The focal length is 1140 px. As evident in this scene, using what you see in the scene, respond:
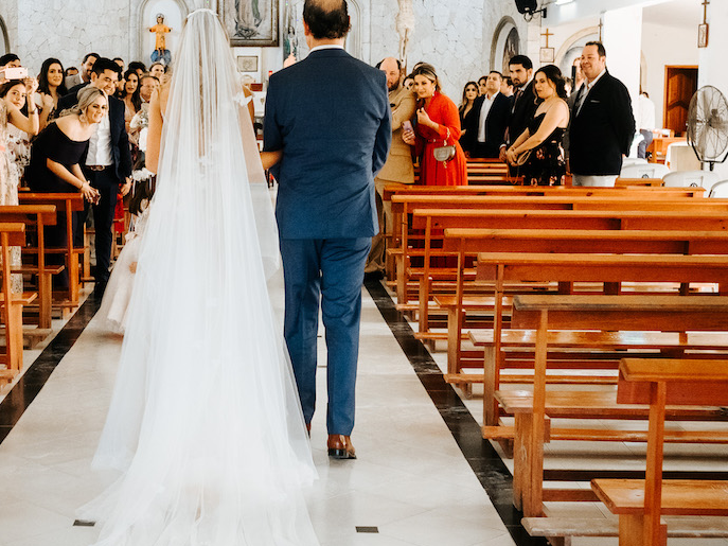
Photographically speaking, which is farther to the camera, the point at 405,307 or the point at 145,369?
the point at 405,307

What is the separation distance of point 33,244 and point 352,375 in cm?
393

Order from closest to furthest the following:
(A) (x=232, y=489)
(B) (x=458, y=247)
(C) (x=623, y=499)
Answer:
1. (C) (x=623, y=499)
2. (A) (x=232, y=489)
3. (B) (x=458, y=247)

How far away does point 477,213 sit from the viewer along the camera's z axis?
5.58 metres

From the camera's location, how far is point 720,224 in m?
5.50

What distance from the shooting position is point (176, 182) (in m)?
3.62

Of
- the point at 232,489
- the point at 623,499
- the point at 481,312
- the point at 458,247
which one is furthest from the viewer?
the point at 481,312

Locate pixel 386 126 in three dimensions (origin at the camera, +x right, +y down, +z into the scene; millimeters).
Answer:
(79, -532, 4150)

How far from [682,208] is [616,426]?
174 cm

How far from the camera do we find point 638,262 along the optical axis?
3.96 m

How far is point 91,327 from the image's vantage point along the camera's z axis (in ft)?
21.5

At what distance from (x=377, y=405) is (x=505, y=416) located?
1.82 ft

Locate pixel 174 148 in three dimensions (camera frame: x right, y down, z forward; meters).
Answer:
(-0.62, -0.40, 3.65)

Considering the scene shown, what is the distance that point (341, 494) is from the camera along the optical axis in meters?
3.91

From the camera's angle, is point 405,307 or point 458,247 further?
point 405,307

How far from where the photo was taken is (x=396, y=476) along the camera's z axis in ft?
13.5

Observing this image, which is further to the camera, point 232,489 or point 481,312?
point 481,312

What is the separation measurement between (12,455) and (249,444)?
4.03 ft

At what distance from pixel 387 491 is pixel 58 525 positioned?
1.12m

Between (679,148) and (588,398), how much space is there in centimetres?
1086

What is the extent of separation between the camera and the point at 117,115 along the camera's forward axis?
7.39 metres

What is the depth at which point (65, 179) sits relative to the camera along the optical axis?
278 inches

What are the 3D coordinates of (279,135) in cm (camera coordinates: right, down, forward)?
(-30, -49, 402)
